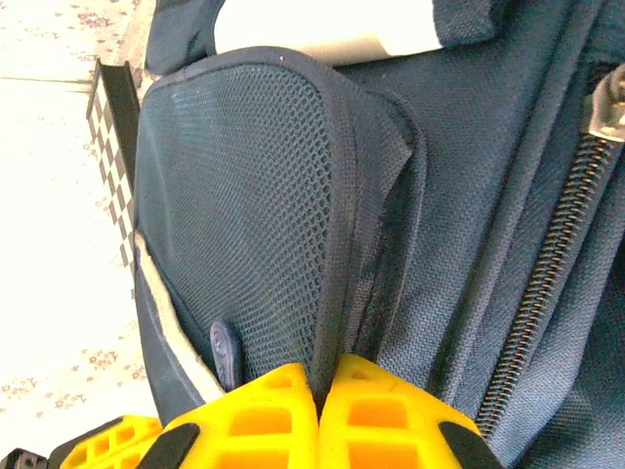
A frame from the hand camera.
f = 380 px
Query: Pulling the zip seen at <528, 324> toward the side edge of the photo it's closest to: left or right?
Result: right
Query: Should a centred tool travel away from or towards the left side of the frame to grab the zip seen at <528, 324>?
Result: away from
